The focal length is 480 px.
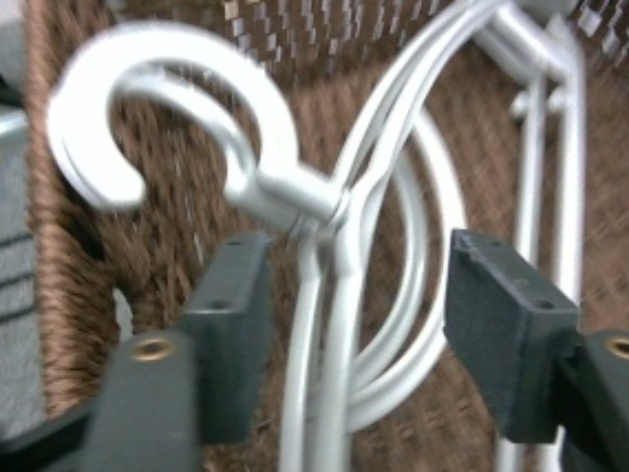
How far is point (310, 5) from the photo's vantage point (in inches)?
9.70

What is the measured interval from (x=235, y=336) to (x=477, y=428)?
148 mm

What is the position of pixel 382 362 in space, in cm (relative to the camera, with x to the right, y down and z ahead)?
(2.8, 5.1, 19.3)

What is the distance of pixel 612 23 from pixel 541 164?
89 mm

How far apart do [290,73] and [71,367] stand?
0.698ft

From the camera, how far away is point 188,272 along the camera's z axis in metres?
0.20

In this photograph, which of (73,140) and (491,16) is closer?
(73,140)

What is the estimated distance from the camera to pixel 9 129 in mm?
1166

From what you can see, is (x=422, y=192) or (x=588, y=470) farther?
(x=422, y=192)

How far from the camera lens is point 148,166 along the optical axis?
20.0cm

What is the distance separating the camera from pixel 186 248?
214mm

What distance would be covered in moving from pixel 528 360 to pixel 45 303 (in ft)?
0.32

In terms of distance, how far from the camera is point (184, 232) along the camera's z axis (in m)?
0.22

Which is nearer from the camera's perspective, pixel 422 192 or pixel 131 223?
pixel 131 223

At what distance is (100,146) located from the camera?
12.2cm

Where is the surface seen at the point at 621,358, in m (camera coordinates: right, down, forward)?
(0.041, 0.016, 0.063)

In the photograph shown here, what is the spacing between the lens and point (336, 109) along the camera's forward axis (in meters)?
0.26
